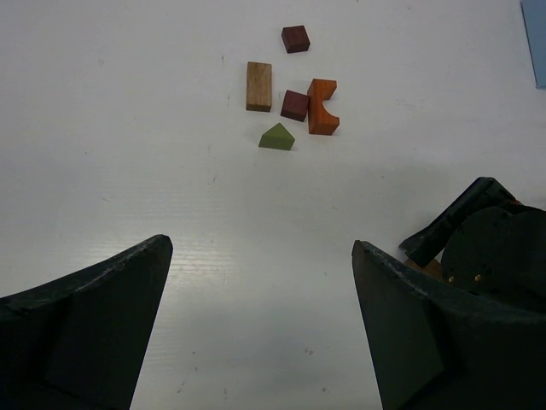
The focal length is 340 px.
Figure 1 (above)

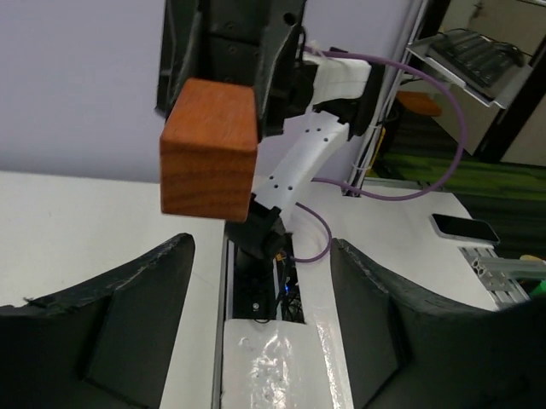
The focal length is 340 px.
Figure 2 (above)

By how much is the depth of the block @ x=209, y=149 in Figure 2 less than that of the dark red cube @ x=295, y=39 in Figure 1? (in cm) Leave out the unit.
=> 32.1
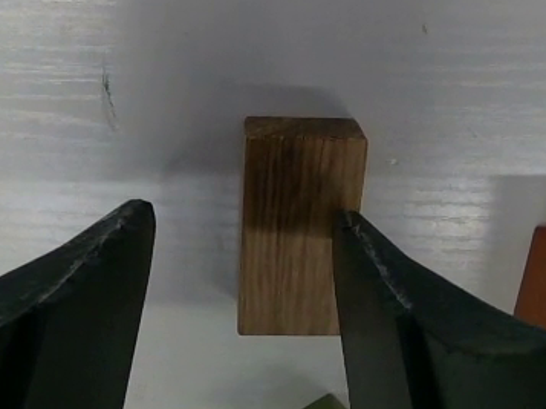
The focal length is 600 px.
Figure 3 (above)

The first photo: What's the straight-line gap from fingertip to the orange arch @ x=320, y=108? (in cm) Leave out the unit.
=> 28.3
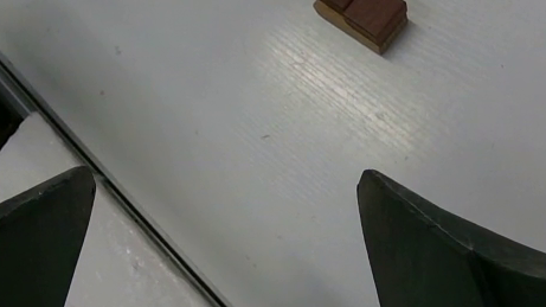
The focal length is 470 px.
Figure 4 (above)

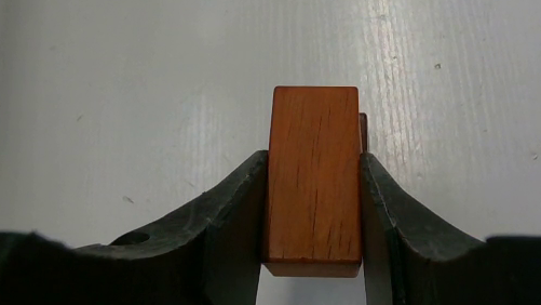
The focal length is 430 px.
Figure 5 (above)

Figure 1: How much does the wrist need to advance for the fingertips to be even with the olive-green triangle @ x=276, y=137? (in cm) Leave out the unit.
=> 21.5
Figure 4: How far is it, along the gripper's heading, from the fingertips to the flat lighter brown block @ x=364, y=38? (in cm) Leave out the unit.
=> 16.6
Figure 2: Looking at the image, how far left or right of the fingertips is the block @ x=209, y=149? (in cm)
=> 1.4 to the left
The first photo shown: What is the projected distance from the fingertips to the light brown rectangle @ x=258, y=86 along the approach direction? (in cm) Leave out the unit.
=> 28.4
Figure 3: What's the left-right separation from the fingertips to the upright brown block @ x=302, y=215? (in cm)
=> 1.6 to the right
